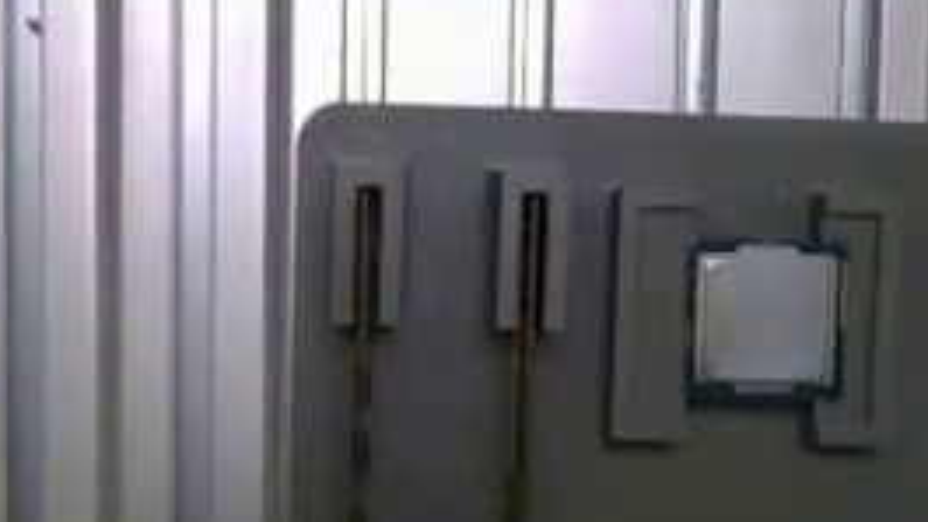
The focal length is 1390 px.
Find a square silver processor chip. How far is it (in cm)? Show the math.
Pixel: (768, 299)
Edge pixels: (763, 393), (769, 246)
Size in pixels = sqrt((769 - 763)**2 + (393 - 246)**2) = 147 px
Physical size ~ 3.3 cm
Depth = focal length * physical size / size in pixels = 1390 * 3.3 / 147 = 31.2 cm
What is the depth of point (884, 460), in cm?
32.6
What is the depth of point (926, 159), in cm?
32.1
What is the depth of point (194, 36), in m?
0.323
